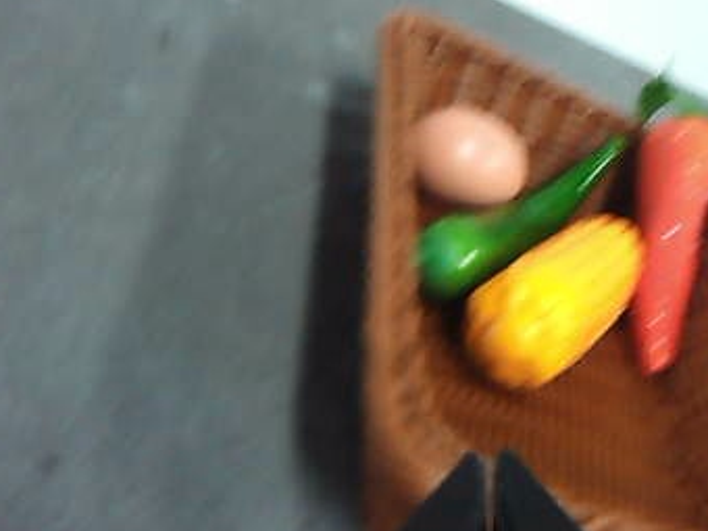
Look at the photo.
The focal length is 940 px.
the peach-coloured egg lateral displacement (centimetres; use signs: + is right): -0.9
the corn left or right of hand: right
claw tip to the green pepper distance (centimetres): 23.8
